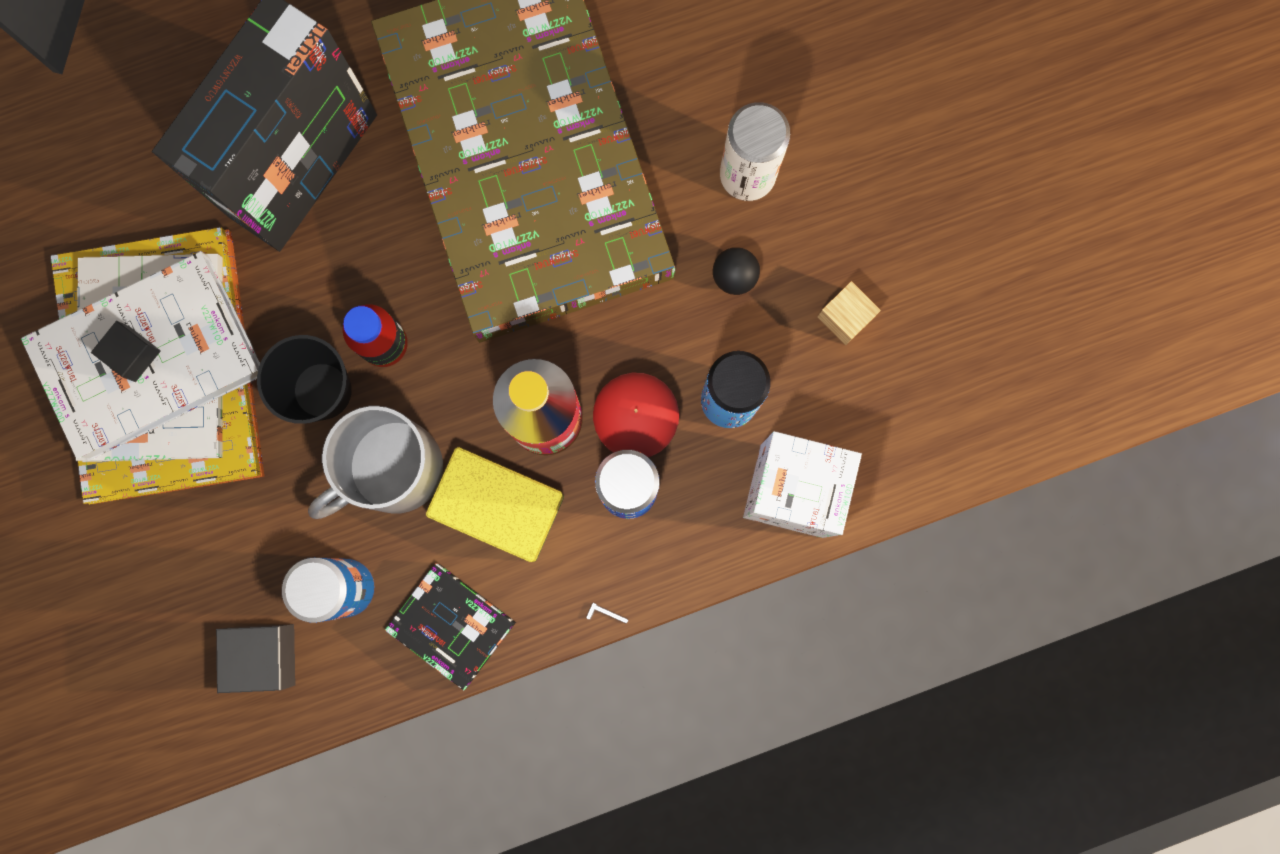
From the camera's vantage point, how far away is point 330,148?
1.294 metres

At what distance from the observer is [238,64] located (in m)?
1.132

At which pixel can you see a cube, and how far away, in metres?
[848,313], 1.294 metres

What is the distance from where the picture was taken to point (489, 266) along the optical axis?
128.2 cm

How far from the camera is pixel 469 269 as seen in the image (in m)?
1.282

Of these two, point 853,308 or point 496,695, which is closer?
point 853,308

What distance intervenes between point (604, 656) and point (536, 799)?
237mm

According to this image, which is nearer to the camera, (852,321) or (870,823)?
(852,321)

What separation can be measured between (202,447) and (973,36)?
2.669 feet

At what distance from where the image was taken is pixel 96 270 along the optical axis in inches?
51.06

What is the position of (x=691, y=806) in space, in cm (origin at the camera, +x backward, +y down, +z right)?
(-193.6, 51.4, 7.0)

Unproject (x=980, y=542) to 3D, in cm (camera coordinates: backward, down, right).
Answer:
(-219.4, 17.7, 52.3)

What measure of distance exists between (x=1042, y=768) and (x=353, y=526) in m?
0.716

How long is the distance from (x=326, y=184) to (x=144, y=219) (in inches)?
6.86

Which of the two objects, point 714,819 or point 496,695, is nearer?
point 714,819

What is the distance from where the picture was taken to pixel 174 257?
1298 mm

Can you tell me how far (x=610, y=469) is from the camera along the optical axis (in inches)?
46.60

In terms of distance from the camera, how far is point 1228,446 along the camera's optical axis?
2.208 metres
